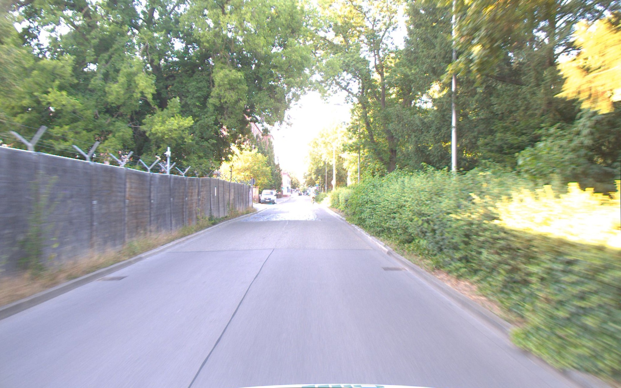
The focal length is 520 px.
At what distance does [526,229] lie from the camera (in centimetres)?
629

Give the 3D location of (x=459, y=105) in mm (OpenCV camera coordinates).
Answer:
(4393, -2494, 15983)

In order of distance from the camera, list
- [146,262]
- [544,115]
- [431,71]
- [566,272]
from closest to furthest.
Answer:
[566,272] < [146,262] < [544,115] < [431,71]

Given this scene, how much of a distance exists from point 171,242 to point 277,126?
536 inches

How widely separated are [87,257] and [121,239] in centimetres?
272

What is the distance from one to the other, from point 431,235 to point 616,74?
17.0ft

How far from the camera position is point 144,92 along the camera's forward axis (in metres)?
20.8

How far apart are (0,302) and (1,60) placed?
320 inches

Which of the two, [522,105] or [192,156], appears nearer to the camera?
[522,105]

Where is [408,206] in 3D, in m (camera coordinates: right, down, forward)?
(2.29, 0.37, 12.94)

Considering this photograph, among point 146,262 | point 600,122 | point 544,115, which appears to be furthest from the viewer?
point 544,115

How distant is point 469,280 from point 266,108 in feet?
56.6

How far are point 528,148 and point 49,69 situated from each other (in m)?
17.3

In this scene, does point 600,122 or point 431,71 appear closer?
point 600,122

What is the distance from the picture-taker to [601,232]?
4.81 meters

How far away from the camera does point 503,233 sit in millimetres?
6839

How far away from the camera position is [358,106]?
40150mm

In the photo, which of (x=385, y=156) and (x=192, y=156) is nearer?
(x=192, y=156)

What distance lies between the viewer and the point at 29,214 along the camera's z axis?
854 cm

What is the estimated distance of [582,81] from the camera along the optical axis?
5.49m

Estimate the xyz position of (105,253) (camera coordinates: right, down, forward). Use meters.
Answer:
(-4.46, 1.27, 11.07)

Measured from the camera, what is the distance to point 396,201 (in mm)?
14489

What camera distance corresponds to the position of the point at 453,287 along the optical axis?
26.8 ft
